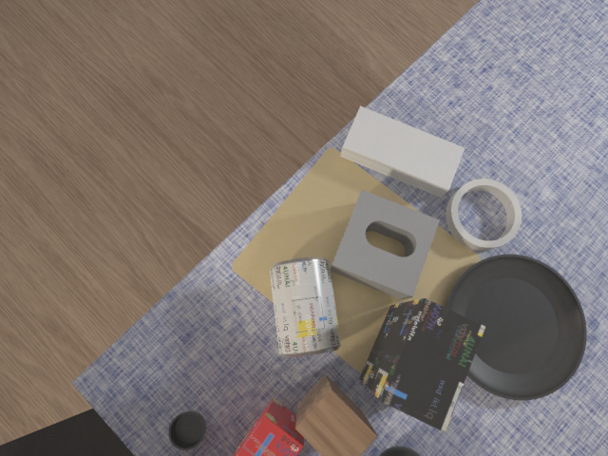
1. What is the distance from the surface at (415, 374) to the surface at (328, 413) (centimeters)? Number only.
9.7
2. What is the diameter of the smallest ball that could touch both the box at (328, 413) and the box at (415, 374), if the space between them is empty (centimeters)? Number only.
2.5
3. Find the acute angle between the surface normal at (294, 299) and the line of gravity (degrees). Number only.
18
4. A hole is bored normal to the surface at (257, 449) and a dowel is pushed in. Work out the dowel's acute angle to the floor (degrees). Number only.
90
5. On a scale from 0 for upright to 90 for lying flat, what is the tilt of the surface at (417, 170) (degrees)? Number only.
89
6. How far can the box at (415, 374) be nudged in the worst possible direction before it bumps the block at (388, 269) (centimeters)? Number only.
1.2
